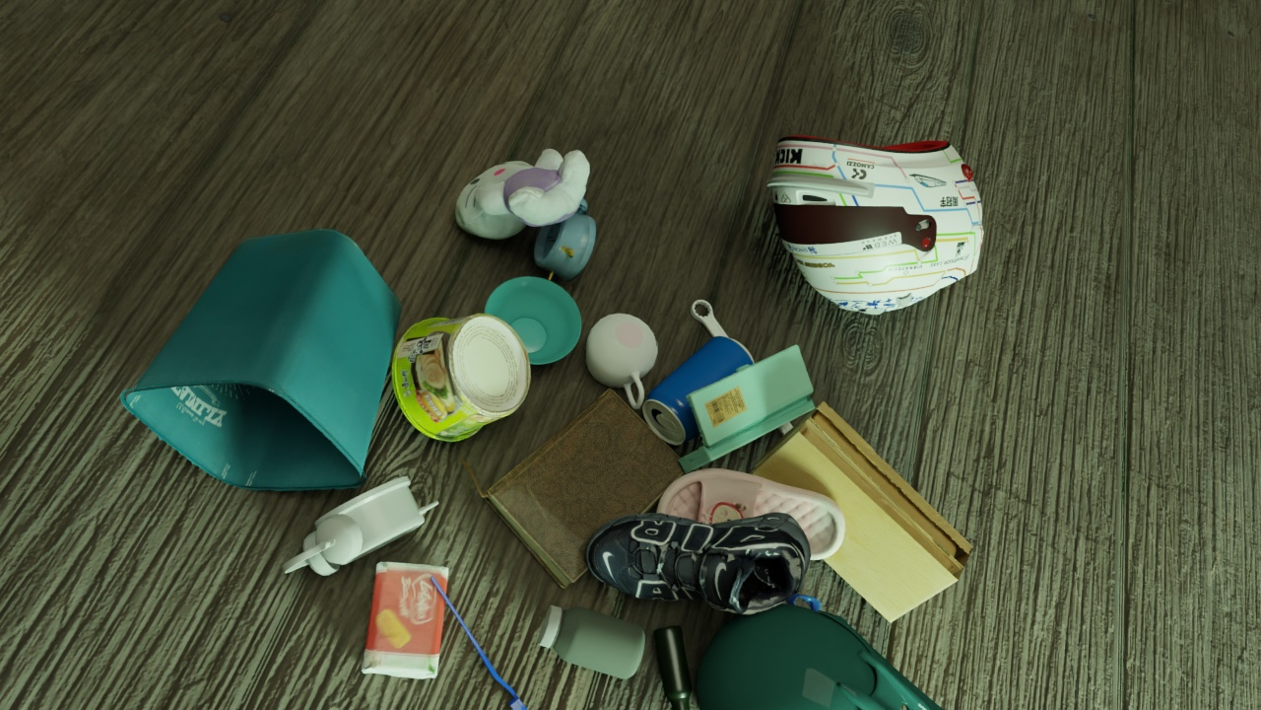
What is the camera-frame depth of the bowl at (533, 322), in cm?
113.5
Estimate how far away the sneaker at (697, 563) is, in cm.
96.3
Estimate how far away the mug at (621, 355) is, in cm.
113.4
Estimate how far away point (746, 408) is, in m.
1.075
